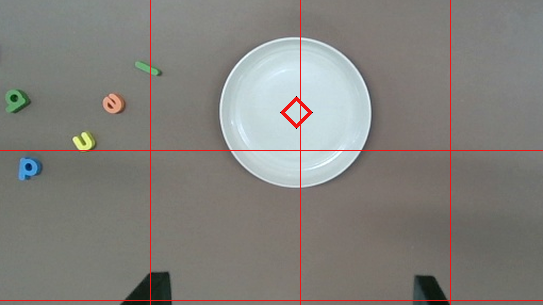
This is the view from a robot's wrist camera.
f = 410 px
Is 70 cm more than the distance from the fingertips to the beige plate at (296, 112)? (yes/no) yes
